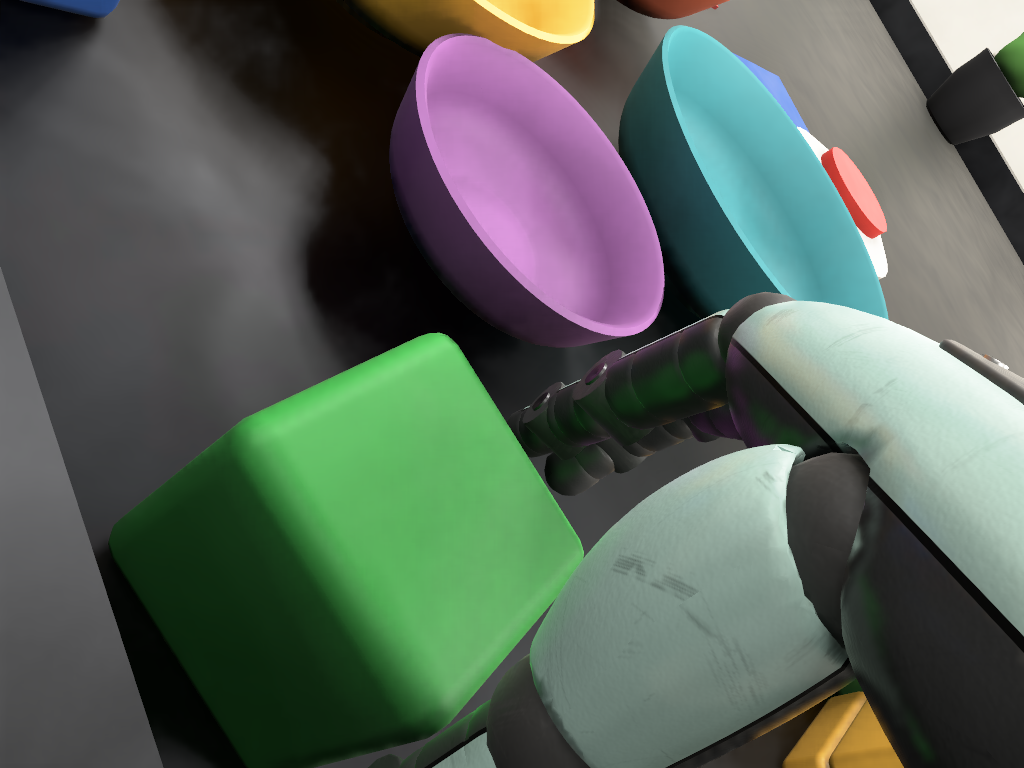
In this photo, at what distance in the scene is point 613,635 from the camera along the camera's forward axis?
8.0 cm

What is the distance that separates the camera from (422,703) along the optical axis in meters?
0.11

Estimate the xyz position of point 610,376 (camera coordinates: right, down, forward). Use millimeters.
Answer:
(18, -1, 146)

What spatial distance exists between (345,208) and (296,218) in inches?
0.70

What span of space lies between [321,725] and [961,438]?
9.1 centimetres

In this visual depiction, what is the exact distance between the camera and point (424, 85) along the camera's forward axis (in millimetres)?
196

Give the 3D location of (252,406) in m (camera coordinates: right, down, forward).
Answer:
(-0.053, 0.005, 0.166)

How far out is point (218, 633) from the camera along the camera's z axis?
121 mm

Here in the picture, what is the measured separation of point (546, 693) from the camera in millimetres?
86

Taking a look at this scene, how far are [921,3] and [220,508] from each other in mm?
3366

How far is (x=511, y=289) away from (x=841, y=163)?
33.2 cm

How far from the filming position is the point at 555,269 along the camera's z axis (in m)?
0.26

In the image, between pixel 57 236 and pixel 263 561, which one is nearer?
pixel 263 561

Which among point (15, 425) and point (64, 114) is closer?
point (15, 425)

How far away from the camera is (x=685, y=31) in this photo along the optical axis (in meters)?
0.33

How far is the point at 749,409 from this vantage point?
0.321ft

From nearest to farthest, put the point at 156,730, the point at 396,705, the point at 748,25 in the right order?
the point at 396,705, the point at 156,730, the point at 748,25

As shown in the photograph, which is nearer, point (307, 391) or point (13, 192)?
point (307, 391)

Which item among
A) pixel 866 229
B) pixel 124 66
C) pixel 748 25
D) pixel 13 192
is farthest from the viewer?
pixel 748 25

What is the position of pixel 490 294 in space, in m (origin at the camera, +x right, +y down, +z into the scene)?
(-0.005, -0.022, 0.199)

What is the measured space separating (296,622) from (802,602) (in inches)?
2.69

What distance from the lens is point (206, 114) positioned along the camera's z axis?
192mm

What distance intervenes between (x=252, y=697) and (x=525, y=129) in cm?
19.2
